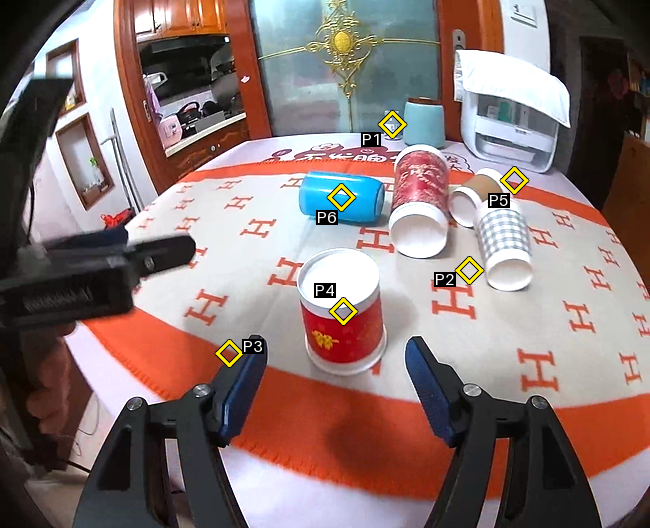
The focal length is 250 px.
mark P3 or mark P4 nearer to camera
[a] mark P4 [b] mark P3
a
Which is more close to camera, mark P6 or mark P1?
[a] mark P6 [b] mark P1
a
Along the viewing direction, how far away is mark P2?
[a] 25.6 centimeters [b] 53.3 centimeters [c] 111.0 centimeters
a
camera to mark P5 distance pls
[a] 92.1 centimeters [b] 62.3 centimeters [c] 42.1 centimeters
c
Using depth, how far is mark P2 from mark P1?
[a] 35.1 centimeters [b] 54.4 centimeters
b
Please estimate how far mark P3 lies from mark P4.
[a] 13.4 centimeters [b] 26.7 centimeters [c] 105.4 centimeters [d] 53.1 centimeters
a
